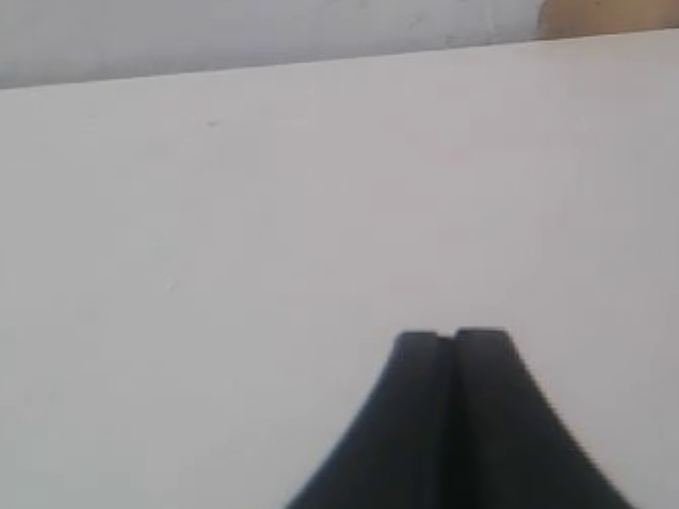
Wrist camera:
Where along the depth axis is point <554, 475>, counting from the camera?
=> approximately 85 mm
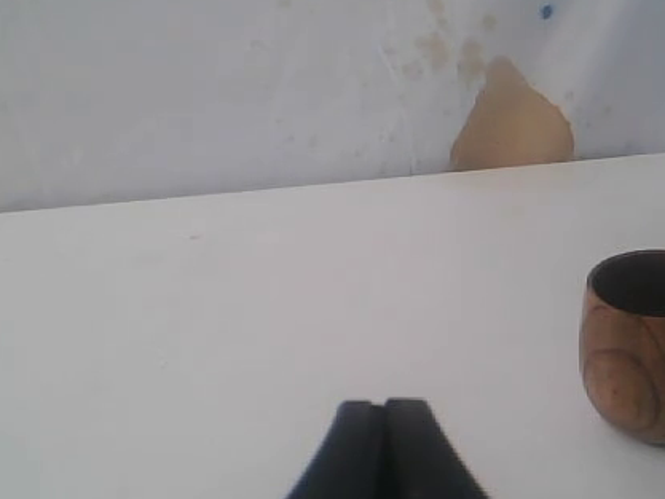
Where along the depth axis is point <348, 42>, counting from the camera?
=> approximately 654 mm
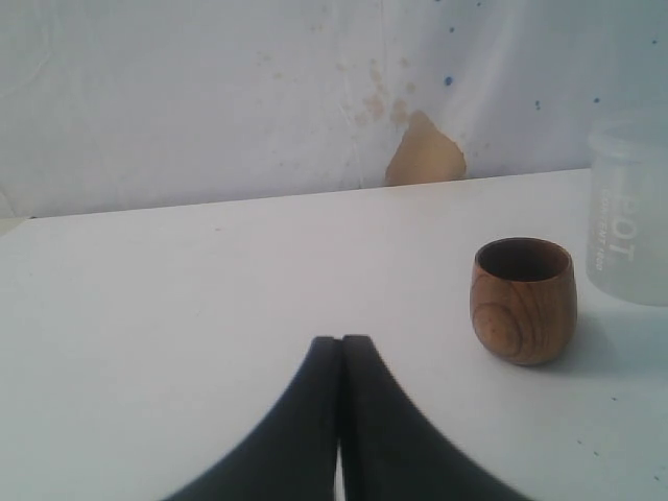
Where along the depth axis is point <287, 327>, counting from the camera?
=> approximately 458 mm
